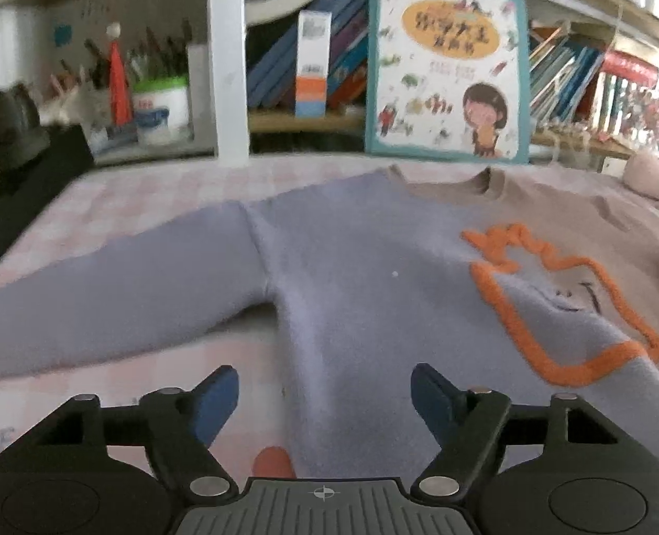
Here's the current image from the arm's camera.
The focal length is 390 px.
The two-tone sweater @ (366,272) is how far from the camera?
26.0 centimetres.
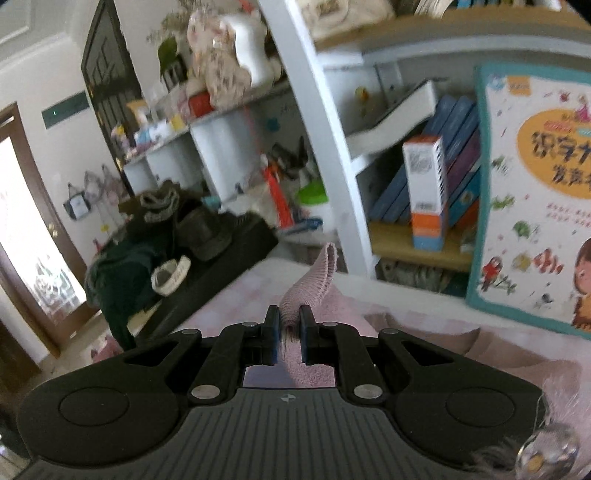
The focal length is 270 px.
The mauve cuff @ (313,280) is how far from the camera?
14.5 centimetres.
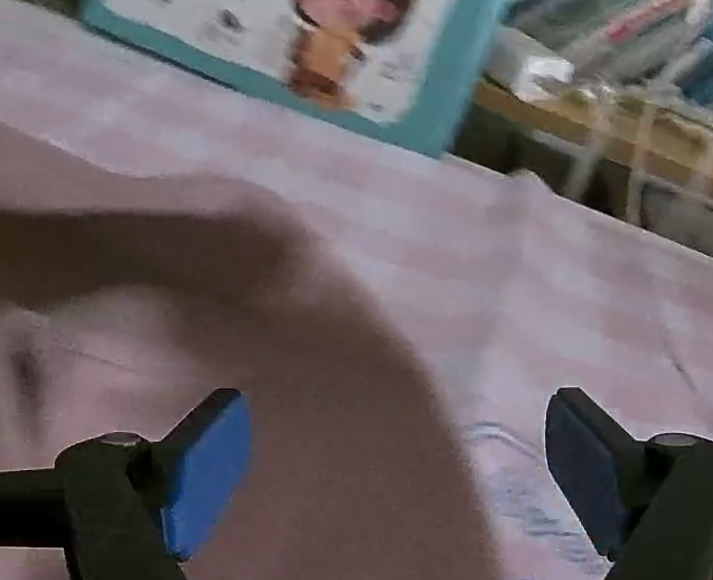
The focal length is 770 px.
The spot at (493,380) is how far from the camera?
28.5 centimetres.
